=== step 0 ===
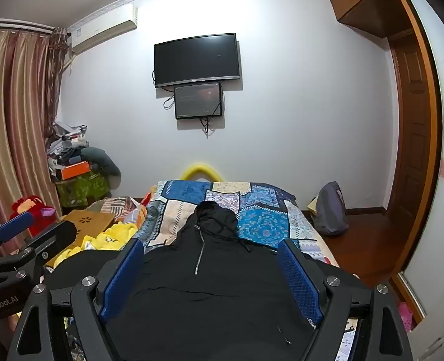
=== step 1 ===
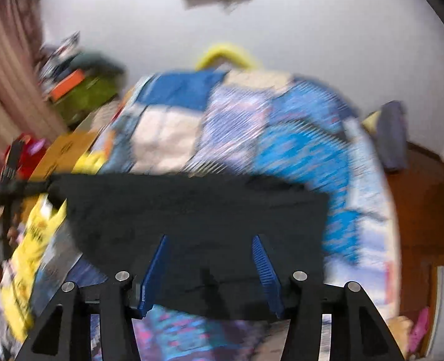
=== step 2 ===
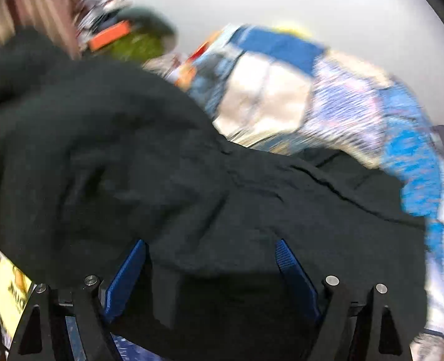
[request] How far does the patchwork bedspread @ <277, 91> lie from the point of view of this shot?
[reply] 0.35m
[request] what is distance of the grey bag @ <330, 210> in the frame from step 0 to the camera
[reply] 1.46m
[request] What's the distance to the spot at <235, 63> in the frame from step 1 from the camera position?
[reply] 1.12m
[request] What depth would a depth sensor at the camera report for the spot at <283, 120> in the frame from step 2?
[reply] 0.36m
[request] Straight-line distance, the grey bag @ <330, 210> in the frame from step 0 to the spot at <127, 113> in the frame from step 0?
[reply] 2.06m
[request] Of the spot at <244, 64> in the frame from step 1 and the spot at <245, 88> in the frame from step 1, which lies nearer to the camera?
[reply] the spot at <245, 88> in the frame from step 1
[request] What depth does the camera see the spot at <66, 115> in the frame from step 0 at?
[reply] 1.64m
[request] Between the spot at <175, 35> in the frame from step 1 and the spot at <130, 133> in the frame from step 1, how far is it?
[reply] 1.04m
